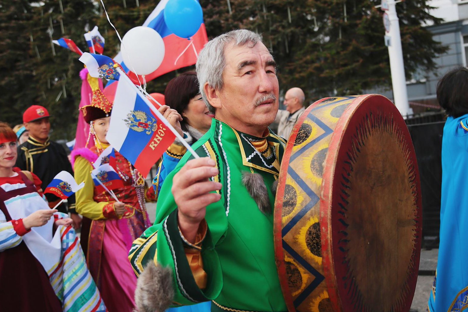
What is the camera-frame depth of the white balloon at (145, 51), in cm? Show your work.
Opposite edges: (143, 26), (143, 75)
Actual size across the view ≈ 30.0 cm
Apparent size = 75 − 26 = 49 px
Focal length ≈ 490 px
Depth = focal length × actual size ÷ apparent size = 490 × 30.0 ÷ 49 = 300.0 cm
